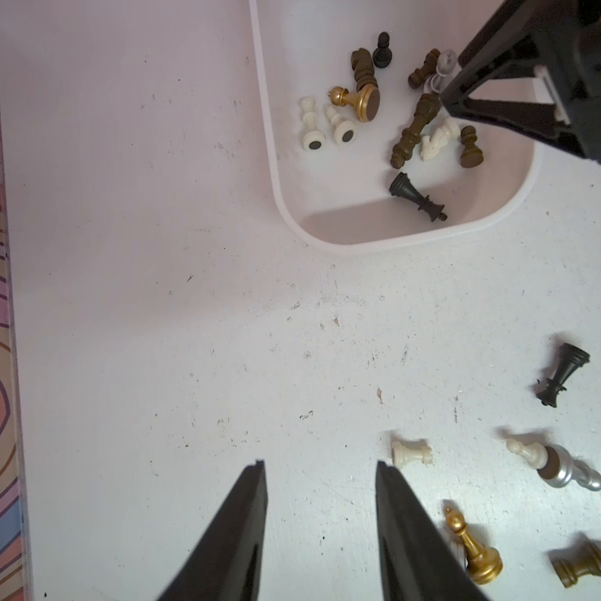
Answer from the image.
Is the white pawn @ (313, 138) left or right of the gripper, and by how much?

0.2 centimeters left

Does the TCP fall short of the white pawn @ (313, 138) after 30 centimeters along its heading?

no

